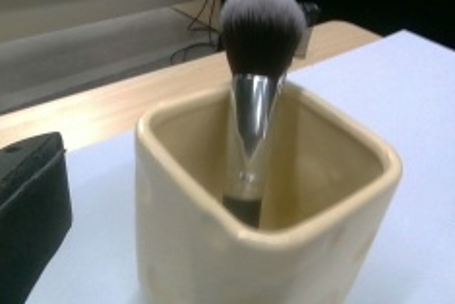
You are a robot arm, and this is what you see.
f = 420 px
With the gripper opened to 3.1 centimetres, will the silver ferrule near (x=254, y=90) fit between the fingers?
yep
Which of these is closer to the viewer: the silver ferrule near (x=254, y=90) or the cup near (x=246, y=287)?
cup
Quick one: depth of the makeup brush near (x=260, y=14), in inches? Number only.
6.6
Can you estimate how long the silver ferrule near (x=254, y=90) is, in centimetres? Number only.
5.0
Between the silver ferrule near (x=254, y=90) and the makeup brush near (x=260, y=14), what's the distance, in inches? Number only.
1.2
